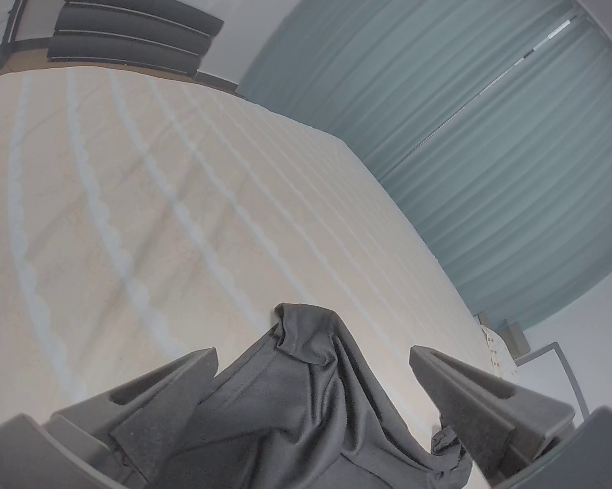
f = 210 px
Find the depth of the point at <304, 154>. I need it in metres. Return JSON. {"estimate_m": 0.556}
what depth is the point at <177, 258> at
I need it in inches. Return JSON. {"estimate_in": 6.7}
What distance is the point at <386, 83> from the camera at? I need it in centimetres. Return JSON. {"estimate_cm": 116.6}
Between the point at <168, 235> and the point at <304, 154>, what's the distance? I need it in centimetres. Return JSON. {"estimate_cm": 46.6}
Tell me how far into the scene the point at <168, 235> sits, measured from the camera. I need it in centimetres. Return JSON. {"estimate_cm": 17.6}
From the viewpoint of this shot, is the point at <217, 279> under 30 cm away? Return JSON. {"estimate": true}
